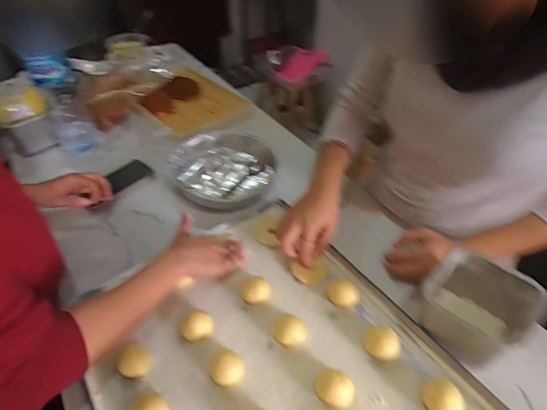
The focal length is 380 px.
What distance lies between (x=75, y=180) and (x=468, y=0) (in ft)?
2.027

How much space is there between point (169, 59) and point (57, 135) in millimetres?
493

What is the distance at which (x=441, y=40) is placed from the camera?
53.0 centimetres

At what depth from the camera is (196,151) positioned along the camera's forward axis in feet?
2.672

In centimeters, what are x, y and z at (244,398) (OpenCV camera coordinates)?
(-3.8, 24.7, 48.7)

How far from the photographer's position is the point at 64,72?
0.721 meters

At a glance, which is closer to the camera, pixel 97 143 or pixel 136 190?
pixel 136 190

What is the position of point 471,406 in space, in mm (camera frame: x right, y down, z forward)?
(237, 242, 476)

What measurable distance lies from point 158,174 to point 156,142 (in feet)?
0.398

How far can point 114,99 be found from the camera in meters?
0.892

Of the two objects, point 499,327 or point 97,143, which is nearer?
point 499,327

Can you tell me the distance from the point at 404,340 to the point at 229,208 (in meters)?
0.362

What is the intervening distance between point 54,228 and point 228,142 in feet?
1.260

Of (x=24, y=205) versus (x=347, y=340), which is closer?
(x=24, y=205)

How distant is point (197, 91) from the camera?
3.248ft

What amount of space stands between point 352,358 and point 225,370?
0.168m

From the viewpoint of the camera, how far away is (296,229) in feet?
1.923

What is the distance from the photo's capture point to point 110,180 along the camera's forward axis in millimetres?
771

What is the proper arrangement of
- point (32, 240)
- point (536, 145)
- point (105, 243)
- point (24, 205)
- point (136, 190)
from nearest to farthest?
point (24, 205)
point (32, 240)
point (536, 145)
point (105, 243)
point (136, 190)

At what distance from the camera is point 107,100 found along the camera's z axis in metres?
0.885

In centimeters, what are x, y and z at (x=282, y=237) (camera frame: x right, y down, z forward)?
(1.2, 5.0, 59.2)

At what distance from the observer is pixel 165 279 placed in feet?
1.528

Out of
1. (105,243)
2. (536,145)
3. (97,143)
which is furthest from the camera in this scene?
(97,143)
